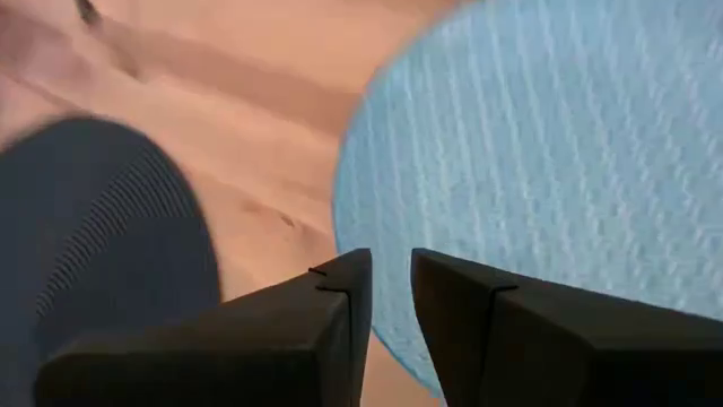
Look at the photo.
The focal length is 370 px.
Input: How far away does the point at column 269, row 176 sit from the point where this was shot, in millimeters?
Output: 242 mm
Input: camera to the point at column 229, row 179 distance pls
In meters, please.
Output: 0.25 m
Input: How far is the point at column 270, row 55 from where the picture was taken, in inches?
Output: 10 in
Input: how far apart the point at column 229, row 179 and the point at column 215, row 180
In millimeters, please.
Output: 13 mm
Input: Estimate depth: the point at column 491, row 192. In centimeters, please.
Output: 19 cm
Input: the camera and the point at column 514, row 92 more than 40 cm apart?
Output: No
